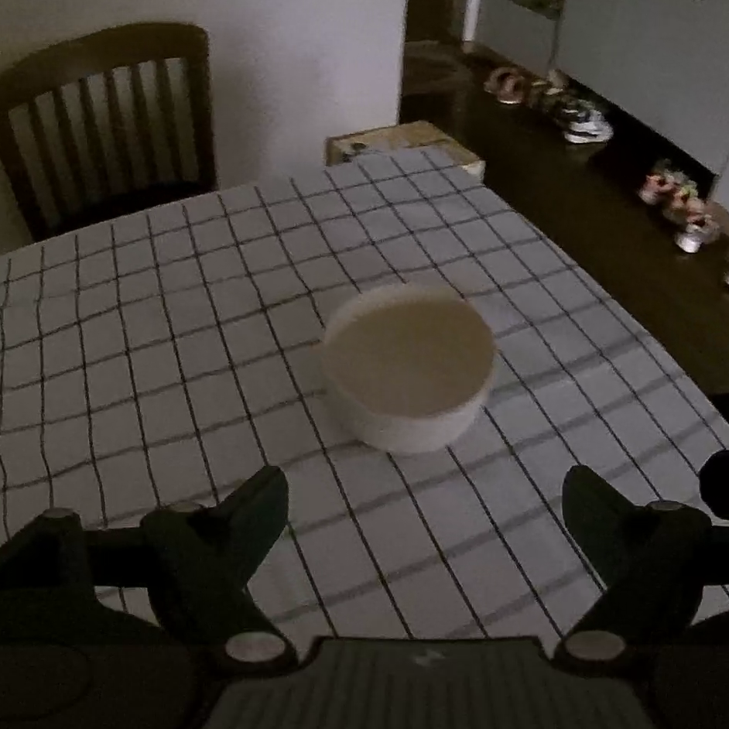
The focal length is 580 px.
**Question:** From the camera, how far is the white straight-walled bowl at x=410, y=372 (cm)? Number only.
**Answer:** 36

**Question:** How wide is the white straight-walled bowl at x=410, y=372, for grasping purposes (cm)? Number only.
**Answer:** 11

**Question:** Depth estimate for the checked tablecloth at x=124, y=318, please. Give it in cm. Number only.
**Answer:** 43

